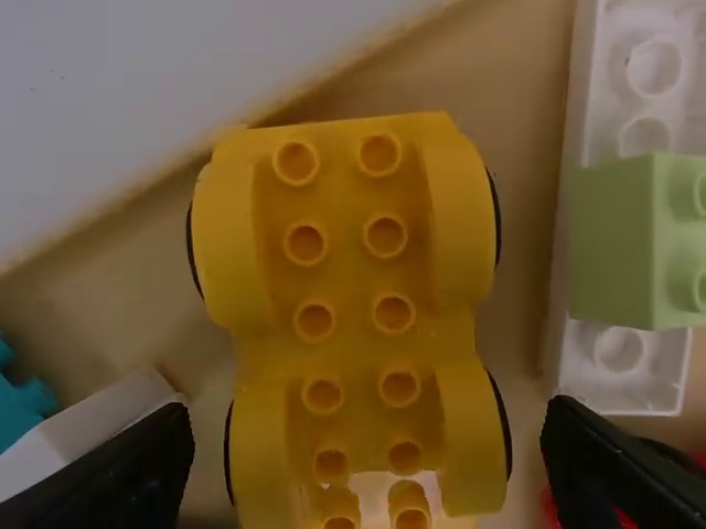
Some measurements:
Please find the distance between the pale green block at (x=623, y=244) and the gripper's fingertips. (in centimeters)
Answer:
6.6
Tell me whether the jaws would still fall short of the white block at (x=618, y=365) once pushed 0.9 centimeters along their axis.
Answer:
yep
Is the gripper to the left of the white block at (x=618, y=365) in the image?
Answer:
yep
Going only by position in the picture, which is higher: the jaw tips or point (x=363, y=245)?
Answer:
point (x=363, y=245)
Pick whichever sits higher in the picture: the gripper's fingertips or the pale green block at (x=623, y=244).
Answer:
the pale green block at (x=623, y=244)
